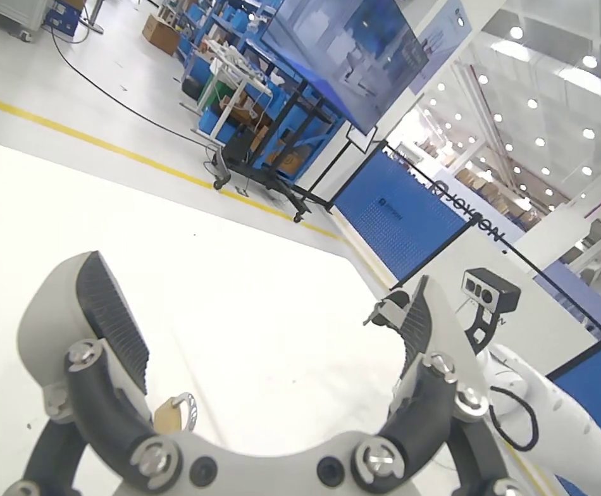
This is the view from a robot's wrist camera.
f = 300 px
**Question:** How far away does point 228,426 sit from the point where this was shot?
**Answer:** 1 ft

**Question:** How far away does point 285,214 sit from the point where this was shot?
**Answer:** 10 ft

**Question:** How far away does point 522,318 sit from the point where this was shot?
**Answer:** 8 ft

**Question:** How far away does point 570,99 sit from the point where this was shot?
**Answer:** 15 ft

**Question:** How far away does point 562,128 sit from the point where this was shot?
**Answer:** 17 ft

**Question:** How far away does point 474,80 sit from the point where this was shot?
**Answer:** 19 ft

**Question:** If you stretched a string from point 522,318 straight to point 562,128, how long would it be?
**Answer:** 14 ft

